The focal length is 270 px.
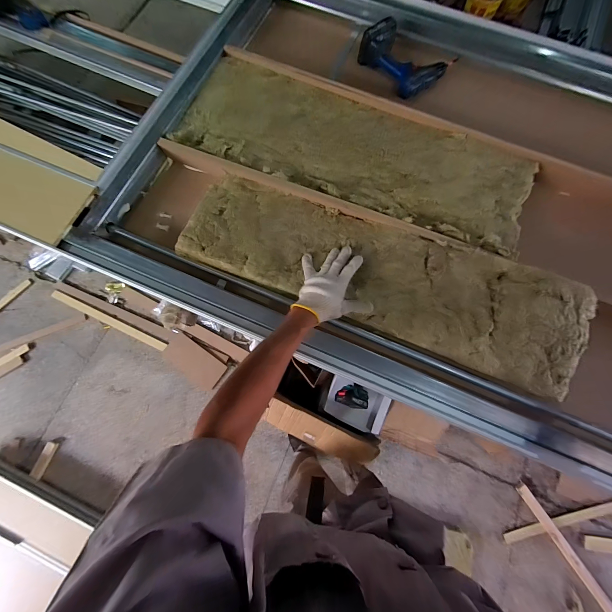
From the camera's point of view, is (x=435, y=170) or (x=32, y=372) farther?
(x=32, y=372)

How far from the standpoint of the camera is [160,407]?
1.46 m

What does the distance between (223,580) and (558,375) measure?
26.69 inches

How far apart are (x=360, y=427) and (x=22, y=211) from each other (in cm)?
167.7

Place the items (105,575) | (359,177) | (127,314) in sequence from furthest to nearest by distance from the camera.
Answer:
(127,314), (359,177), (105,575)

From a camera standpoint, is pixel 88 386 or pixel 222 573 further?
pixel 88 386

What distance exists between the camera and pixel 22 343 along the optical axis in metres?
1.50

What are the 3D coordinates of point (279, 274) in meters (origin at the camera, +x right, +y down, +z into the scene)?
(-0.059, -0.069, 0.600)

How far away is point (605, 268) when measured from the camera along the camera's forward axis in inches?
41.09

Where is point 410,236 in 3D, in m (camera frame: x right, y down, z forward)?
(0.241, -0.160, 0.624)

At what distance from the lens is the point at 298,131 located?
69.6cm

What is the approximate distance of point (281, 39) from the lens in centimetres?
86.0

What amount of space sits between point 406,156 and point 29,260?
6.843ft

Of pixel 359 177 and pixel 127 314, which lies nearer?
pixel 359 177

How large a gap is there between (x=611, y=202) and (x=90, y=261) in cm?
152.8

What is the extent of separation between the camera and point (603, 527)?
135.1cm

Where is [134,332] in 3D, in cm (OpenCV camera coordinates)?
(-96.8, 15.2, 151.8)

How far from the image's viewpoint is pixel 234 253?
597mm

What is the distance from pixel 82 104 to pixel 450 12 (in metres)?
2.01

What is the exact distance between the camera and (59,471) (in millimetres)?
1345

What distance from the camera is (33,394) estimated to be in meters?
1.45

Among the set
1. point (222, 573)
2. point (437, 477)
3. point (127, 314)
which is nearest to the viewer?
point (222, 573)

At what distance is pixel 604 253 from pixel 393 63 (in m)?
1.03
